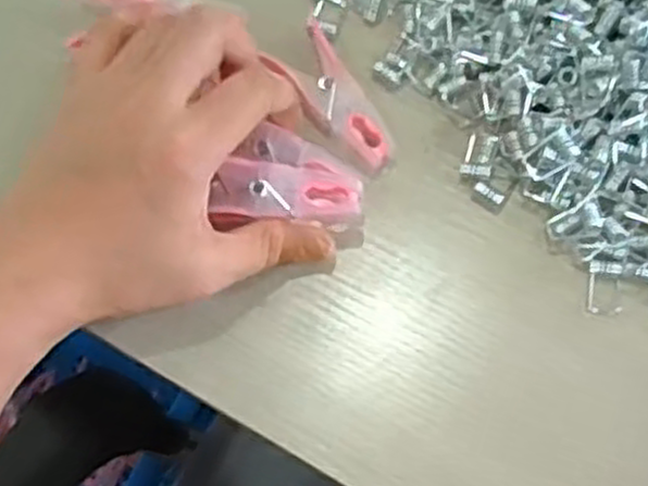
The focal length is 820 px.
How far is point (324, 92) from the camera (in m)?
0.364
